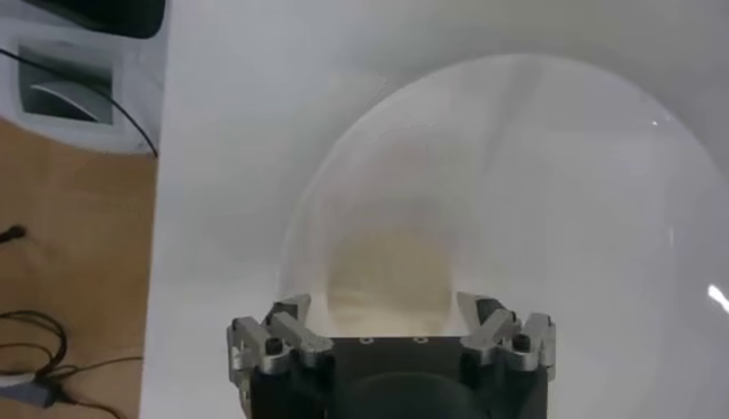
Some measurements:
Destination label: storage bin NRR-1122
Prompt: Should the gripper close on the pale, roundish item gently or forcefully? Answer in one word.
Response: Gently

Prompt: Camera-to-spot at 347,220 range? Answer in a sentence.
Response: From where the picture was taken, the spot at 347,220 is about 24.0 centimetres away.

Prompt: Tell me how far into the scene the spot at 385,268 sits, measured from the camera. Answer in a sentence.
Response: Relative to the camera, the spot at 385,268 sits at a depth of 24.9 centimetres.

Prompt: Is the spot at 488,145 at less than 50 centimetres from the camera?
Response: Yep

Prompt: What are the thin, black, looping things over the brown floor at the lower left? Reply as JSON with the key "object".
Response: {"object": "cables"}

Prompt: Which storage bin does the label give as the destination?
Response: The label gives storage bin NRR-1122 as the destination.

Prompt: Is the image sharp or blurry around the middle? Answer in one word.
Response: Blurry

